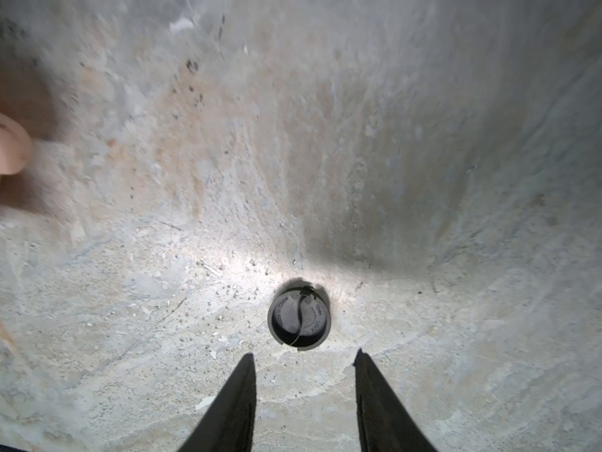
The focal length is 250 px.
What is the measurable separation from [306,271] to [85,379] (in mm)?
168

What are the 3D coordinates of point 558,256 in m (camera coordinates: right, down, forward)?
(0.141, 0.016, 0.139)

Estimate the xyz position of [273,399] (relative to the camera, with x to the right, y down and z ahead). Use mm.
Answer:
(-18, 107, 168)

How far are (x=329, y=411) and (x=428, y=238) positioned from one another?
0.405 ft

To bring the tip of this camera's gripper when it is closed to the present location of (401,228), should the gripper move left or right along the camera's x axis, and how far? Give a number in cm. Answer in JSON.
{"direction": "right", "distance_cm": 5.4}

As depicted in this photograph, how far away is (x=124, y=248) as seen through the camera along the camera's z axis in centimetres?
14.7

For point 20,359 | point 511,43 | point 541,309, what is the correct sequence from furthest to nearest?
point 20,359, point 541,309, point 511,43

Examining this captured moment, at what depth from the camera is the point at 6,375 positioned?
0.574 feet

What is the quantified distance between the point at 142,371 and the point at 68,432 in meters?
0.080

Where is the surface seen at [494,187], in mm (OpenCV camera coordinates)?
(100, -19, 132)

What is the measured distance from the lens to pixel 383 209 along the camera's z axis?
0.136 m

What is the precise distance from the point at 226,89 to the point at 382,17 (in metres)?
0.079

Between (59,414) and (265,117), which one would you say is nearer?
(265,117)

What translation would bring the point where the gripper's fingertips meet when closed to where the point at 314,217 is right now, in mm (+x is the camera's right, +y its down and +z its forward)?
(7, -54, 43)

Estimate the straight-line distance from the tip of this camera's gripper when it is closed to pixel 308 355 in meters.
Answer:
0.069

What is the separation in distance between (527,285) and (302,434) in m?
0.165

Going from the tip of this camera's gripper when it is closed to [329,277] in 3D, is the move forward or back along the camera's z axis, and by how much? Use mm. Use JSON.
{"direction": "forward", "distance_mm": 51}

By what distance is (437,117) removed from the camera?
0.408ft

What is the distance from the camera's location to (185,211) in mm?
140

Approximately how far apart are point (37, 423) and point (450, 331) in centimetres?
29.0

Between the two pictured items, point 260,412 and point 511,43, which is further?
point 260,412

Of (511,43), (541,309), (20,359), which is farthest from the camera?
(20,359)

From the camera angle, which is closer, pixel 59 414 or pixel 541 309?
pixel 541 309

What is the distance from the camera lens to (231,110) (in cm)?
12.7

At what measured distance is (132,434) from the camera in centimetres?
18.0

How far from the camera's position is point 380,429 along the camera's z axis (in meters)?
0.067

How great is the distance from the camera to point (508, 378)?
0.159 metres
